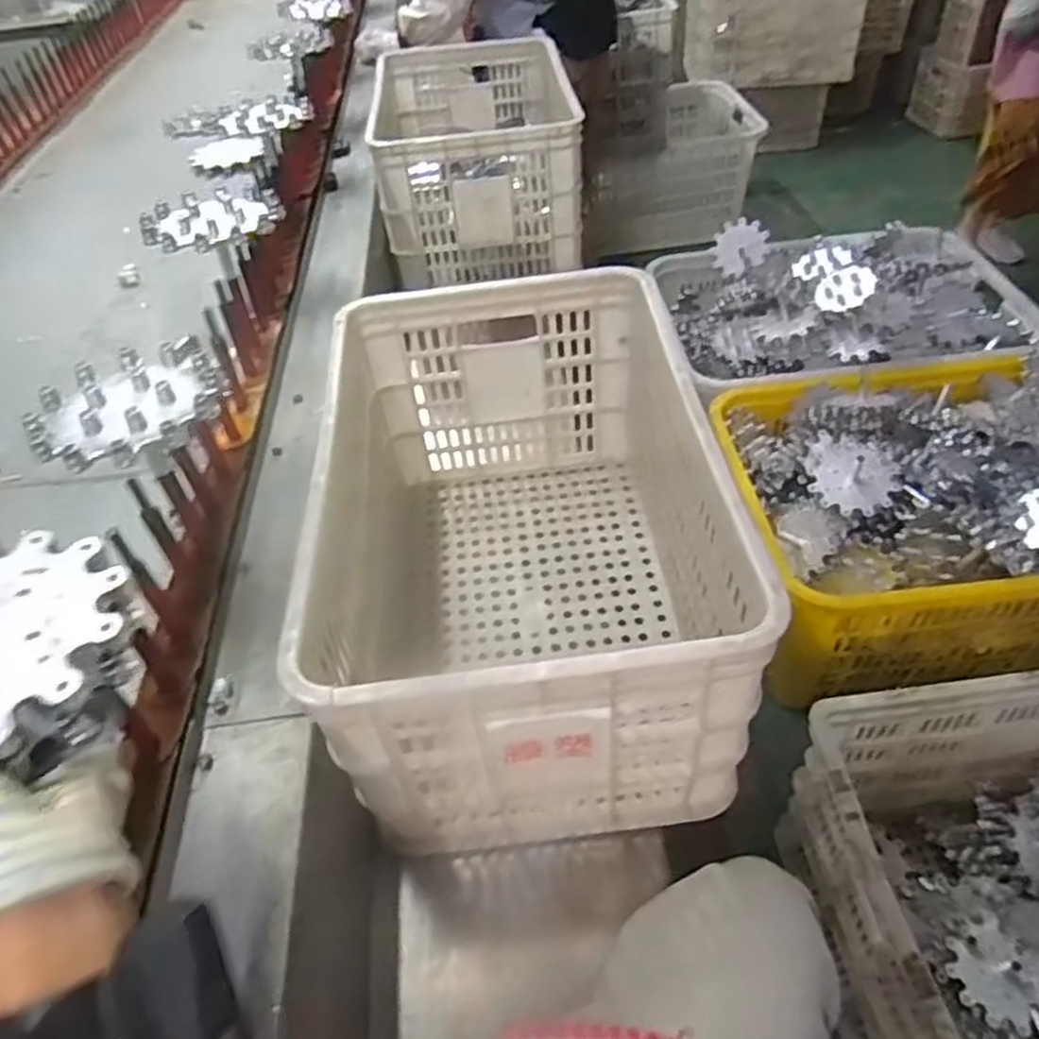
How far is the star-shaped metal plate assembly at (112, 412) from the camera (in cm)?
61.8
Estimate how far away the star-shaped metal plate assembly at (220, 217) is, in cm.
84.0
